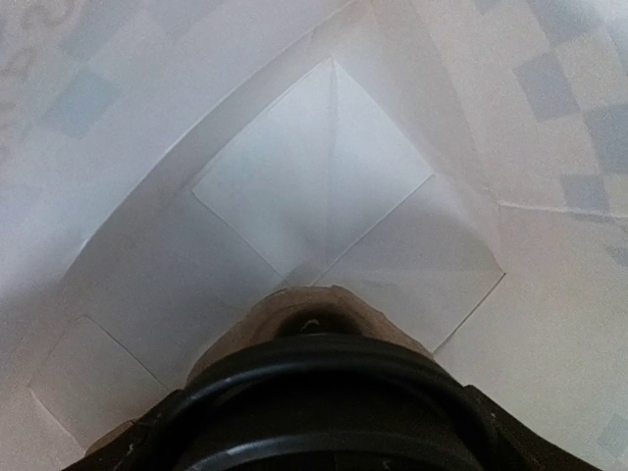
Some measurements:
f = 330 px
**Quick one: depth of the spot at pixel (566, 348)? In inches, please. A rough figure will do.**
Around 7 inches.

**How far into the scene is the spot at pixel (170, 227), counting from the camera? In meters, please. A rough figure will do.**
It's about 0.16 meters away.

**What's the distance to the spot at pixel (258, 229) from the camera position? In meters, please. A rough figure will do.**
Roughly 0.16 meters.

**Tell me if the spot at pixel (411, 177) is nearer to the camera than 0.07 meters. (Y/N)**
N.

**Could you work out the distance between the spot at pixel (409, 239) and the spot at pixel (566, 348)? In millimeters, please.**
Just about 135 millimeters.

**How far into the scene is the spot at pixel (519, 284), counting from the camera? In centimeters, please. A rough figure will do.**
17 centimeters, roughly.

